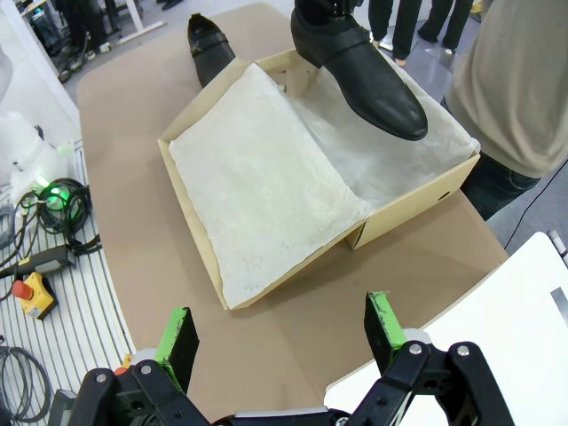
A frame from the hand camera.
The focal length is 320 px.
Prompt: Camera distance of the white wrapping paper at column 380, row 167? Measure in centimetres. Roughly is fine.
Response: 53

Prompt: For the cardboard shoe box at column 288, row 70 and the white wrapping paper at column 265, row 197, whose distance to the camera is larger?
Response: cardboard shoe box

